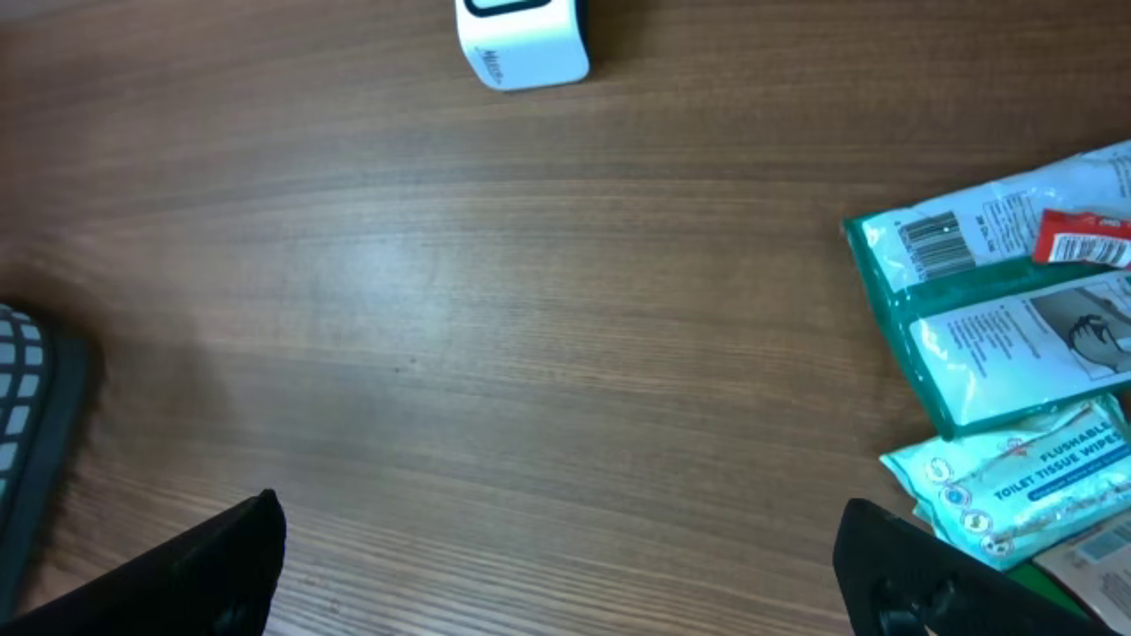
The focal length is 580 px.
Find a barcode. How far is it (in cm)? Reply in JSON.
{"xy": [932, 239], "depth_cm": 33.0}
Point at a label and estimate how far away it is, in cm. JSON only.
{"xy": [1018, 352], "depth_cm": 29.7}
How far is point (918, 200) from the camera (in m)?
0.354
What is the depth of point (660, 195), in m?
0.408
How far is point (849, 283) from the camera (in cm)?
36.1
